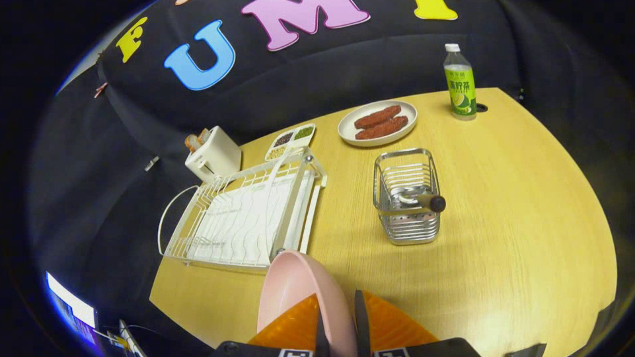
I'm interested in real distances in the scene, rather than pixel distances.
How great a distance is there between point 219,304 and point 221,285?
0.048 metres

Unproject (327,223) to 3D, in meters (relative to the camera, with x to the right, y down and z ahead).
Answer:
(0.016, 0.086, 0.354)

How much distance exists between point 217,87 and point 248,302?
2.591ft

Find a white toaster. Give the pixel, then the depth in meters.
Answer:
(212, 153), 0.594 meters

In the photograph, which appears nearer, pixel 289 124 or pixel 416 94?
pixel 416 94

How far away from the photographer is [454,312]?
160mm

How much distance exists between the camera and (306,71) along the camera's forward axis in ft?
2.069

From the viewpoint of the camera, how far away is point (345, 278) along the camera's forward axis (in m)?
0.263

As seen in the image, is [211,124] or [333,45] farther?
[211,124]

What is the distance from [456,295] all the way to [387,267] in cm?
10.2

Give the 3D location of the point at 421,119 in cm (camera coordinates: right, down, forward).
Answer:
(24.2, -17.1, 46.0)

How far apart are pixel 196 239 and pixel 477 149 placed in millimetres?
707

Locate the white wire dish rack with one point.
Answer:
(244, 214)

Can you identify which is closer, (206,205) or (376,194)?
(376,194)

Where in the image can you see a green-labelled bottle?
(460,83)

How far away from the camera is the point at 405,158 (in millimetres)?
380

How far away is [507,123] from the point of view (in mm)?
323

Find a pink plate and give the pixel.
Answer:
[295, 287]

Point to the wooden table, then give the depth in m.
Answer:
[511,237], 0.185 m

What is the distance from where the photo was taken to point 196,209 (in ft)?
2.165

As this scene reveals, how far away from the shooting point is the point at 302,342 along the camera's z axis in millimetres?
66

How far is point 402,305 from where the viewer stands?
0.655 feet

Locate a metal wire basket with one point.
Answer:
(407,196)
